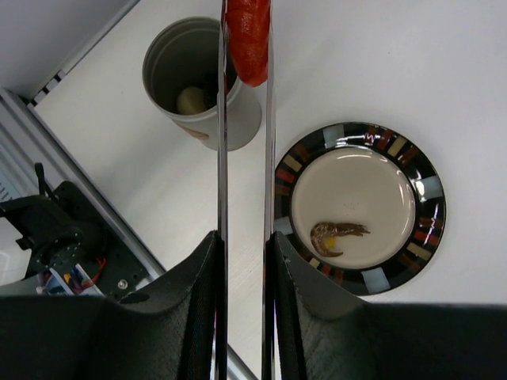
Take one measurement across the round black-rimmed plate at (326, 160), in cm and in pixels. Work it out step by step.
True span ≈ 22.0 cm
Edges: (295, 145), (427, 261)
Span in the image = √((427 - 295)² + (261 - 145)²) = 176 px
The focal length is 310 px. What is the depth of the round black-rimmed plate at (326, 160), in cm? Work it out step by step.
Depth = focal length × true span / span in the image = 310 × 22.0 / 176 = 38.8 cm
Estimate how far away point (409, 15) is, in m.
0.43
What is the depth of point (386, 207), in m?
0.41
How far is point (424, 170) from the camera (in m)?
0.39
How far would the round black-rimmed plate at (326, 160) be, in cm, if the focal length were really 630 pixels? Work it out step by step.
Depth = focal length × true span / span in the image = 630 × 22.0 / 176 = 78.8 cm
